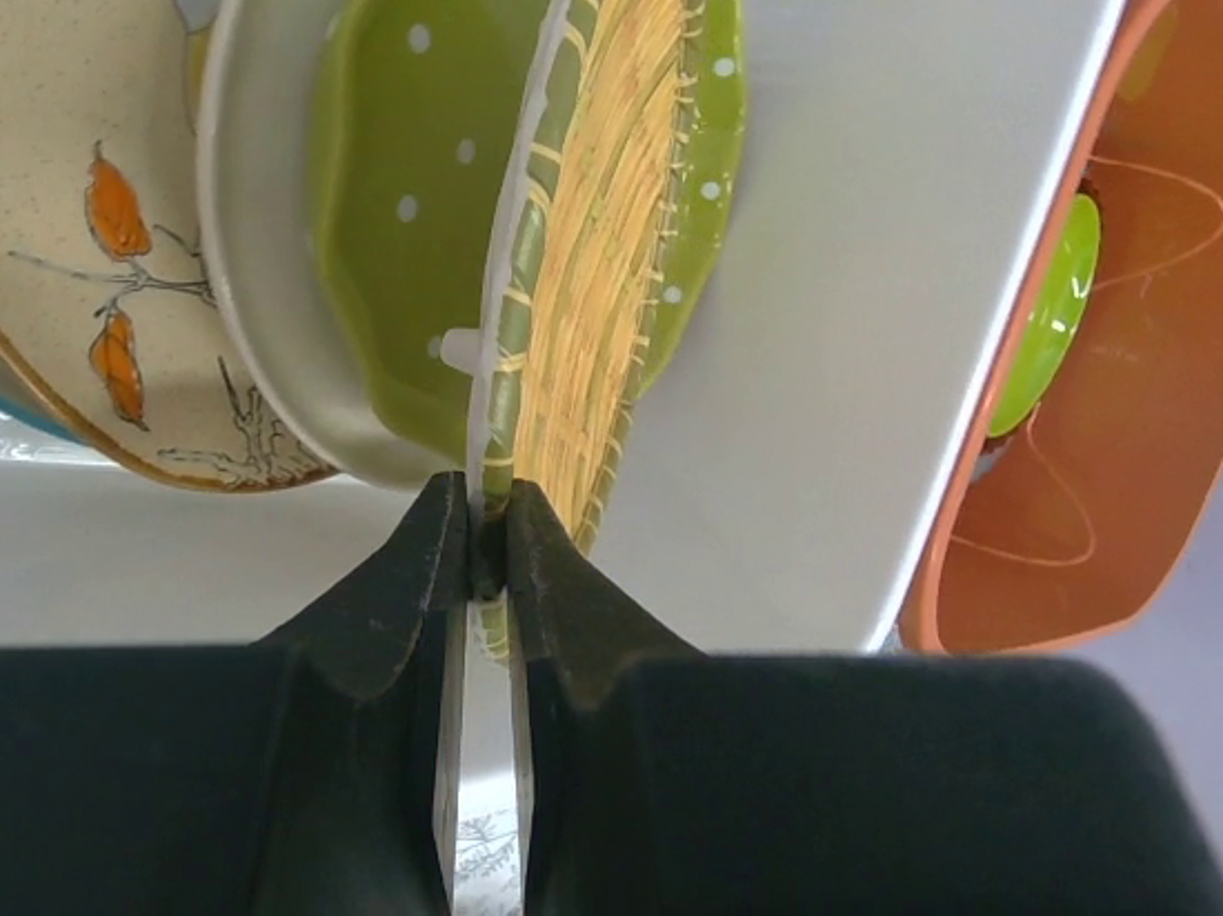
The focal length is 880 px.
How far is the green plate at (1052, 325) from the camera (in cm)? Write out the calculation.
Real size ≈ 14.4 cm
Edge pixels: (1011, 430), (1097, 206)
Size in pixels = √((1097 − 1011)² + (430 − 206)²) = 240 px
Depth = focal length × real size / size in pixels = 880 × 14.4 / 240 = 52.8 cm
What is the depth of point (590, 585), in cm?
9.5
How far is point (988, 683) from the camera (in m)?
0.033
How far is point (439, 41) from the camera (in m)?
0.218
